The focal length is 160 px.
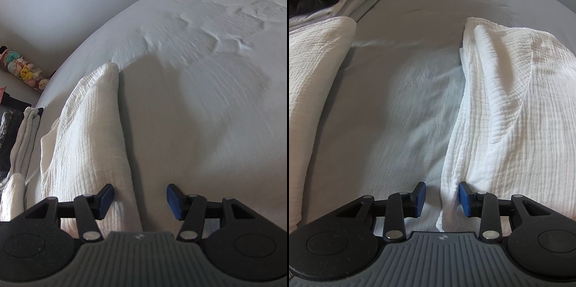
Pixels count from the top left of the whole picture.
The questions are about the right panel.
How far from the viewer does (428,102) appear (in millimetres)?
181

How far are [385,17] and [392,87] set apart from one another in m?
0.17

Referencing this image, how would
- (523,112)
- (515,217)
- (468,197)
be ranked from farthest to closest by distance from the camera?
(523,112)
(468,197)
(515,217)

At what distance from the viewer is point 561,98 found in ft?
0.53

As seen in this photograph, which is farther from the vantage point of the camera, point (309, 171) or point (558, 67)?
point (558, 67)

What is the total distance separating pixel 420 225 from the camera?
145 millimetres

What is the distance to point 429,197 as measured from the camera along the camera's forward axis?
15.4 centimetres

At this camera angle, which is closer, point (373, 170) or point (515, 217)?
point (515, 217)

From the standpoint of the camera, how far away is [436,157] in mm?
165

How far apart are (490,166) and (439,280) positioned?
113 millimetres

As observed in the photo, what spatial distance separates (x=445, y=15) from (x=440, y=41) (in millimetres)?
90

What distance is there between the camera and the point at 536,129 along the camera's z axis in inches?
5.81

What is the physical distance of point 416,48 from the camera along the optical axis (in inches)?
8.07

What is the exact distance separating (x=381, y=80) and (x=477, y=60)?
12.2 centimetres

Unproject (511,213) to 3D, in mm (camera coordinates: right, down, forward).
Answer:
(47, 42, 85)

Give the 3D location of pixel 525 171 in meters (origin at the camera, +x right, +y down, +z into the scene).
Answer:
(0.087, 0.026, 0.135)

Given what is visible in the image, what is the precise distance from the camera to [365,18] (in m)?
0.22

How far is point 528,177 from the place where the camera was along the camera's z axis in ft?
0.44

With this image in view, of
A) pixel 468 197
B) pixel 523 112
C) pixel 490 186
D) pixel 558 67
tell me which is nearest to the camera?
pixel 468 197

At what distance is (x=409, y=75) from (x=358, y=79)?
6.7 centimetres

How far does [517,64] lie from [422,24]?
0.552 feet

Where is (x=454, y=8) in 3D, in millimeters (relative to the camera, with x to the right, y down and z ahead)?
(40, -279, 250)
